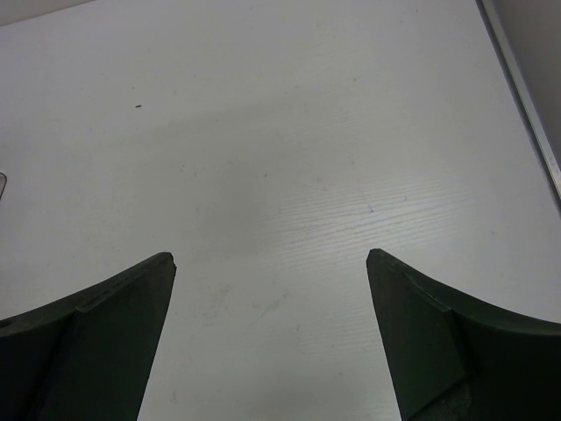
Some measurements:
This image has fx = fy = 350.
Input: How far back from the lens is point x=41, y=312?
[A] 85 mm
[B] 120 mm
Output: A
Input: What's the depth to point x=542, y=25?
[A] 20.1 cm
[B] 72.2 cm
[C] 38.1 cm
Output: C
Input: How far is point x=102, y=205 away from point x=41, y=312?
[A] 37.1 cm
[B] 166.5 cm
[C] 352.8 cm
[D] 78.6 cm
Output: A
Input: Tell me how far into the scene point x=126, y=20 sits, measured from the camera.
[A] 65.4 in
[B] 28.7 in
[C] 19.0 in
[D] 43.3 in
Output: C
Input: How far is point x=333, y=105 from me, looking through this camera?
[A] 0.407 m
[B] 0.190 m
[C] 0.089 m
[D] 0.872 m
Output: A
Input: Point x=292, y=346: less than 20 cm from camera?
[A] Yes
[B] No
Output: B
